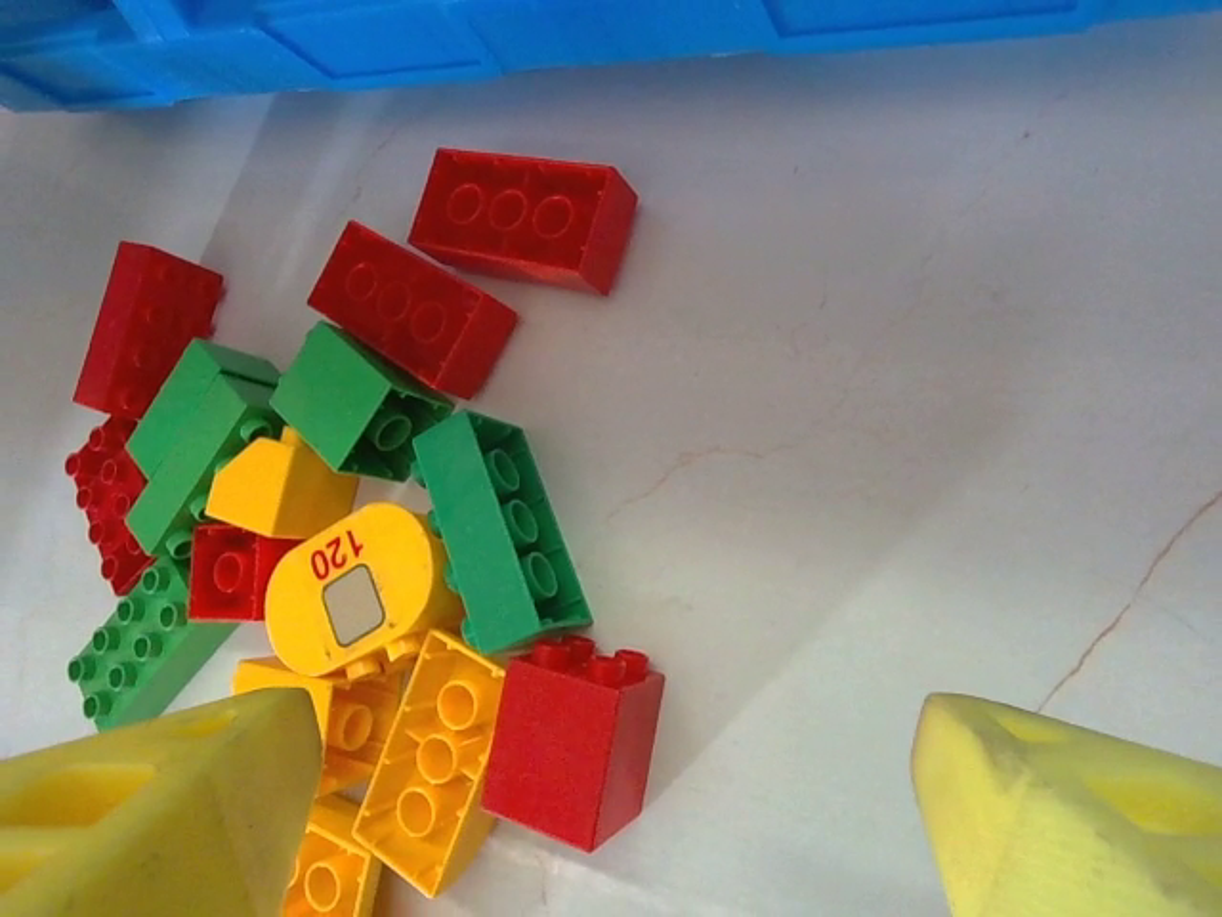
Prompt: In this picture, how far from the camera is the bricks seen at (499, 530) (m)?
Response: 0.194

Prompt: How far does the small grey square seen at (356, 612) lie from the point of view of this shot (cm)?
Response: 20.9

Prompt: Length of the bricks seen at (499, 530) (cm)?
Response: 6.4

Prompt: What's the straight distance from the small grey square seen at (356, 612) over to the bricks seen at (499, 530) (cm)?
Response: 5.1

